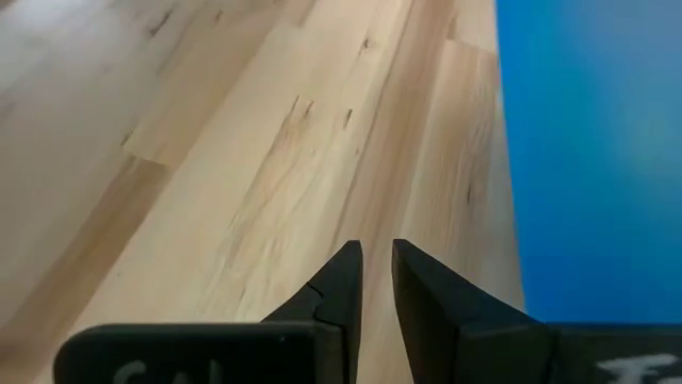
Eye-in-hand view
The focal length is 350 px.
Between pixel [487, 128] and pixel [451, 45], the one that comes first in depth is pixel [487, 128].
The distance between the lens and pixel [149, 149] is 7.6 in.
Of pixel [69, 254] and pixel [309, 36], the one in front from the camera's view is pixel [69, 254].
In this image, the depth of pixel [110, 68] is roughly 8.9 in.
